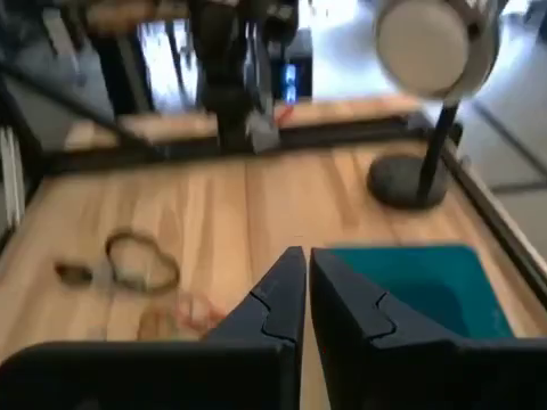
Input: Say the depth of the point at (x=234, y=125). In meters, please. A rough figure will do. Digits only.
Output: 0.66
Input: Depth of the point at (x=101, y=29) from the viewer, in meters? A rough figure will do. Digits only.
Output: 1.40
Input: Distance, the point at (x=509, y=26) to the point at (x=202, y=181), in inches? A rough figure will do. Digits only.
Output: 154
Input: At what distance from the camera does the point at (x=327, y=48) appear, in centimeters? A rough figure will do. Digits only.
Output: 296
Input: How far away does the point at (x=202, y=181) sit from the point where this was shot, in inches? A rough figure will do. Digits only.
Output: 26
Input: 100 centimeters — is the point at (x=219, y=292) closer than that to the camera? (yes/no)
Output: yes
